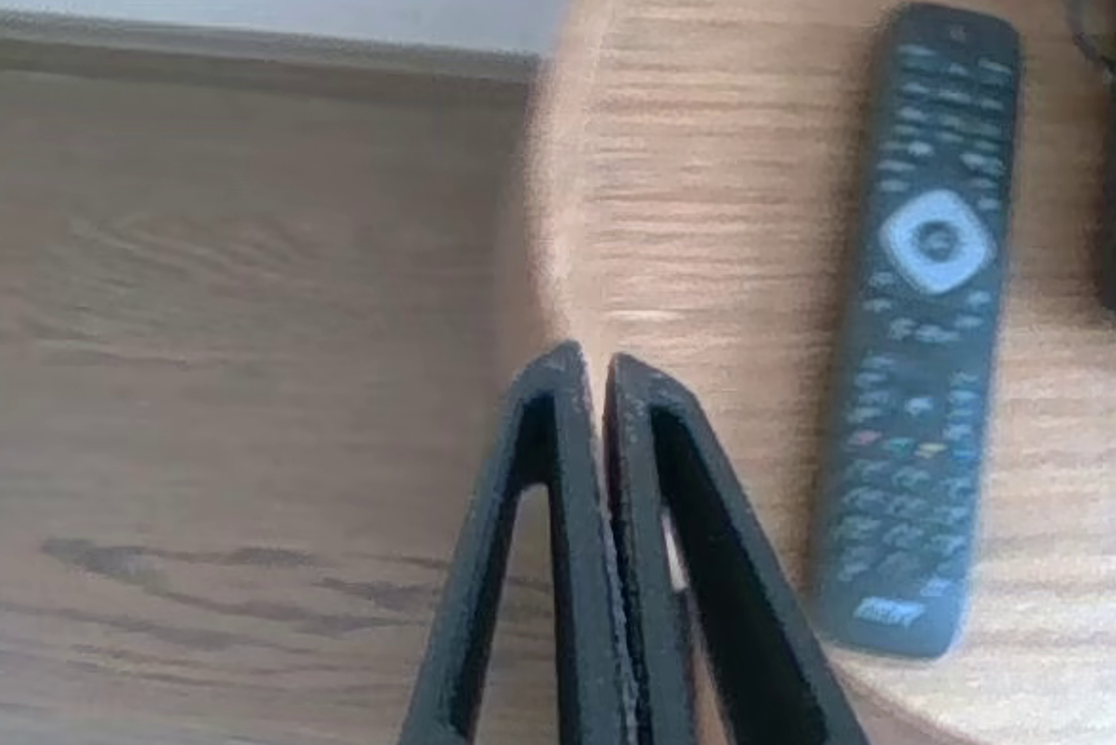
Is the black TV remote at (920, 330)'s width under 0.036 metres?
Nope
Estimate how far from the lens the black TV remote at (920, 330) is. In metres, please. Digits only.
0.394
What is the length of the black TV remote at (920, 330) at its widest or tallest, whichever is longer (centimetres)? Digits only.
21.5
